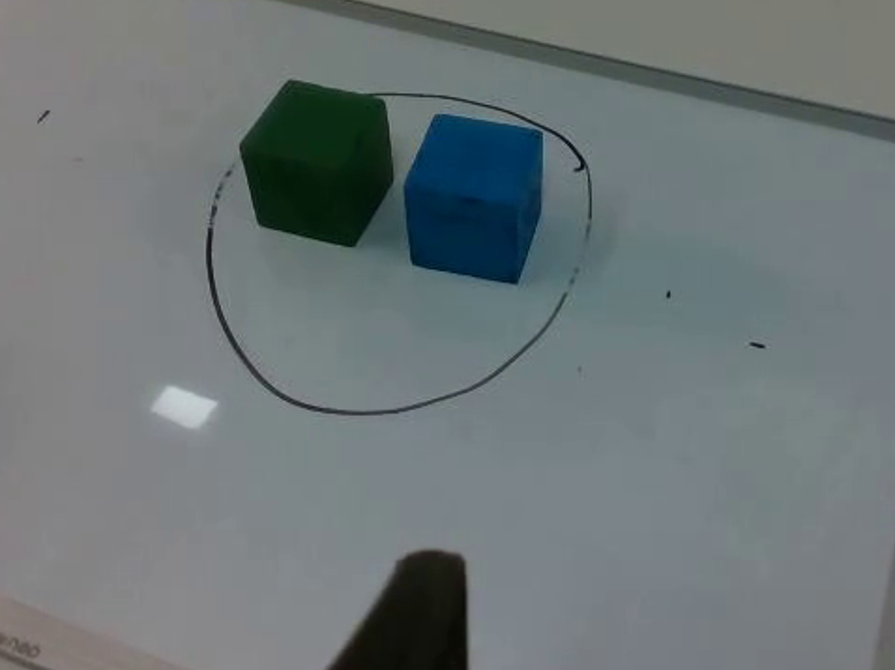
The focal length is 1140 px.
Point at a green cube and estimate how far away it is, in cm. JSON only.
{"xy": [319, 148], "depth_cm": 48.6}
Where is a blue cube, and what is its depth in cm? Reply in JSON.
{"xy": [472, 186], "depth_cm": 46.9}
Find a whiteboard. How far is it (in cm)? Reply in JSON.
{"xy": [680, 500], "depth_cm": 42.9}
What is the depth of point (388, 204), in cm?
53.4
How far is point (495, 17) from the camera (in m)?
0.643
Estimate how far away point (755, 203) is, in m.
0.541
